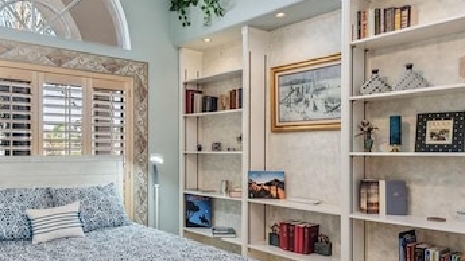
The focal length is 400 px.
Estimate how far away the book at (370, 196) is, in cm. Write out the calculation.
Opposite edges: (369, 179), (369, 214)
True size ≈ 24.6 cm
Size in the image = 214 − 179 = 35 px
Distance from the camera = focal length × true size ÷ size in the image = 400 × 24.6 ÷ 35 = 281.1 cm
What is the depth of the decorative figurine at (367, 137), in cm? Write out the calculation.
Opposite edges: (370, 121), (363, 150)
True size ≈ 21.6 cm
Size in the image = √((370 − 363)² + (150 − 121)²) = 30 px
Distance from the camera = focal length × true size ÷ size in the image = 400 × 21.6 ÷ 30 = 288.0 cm
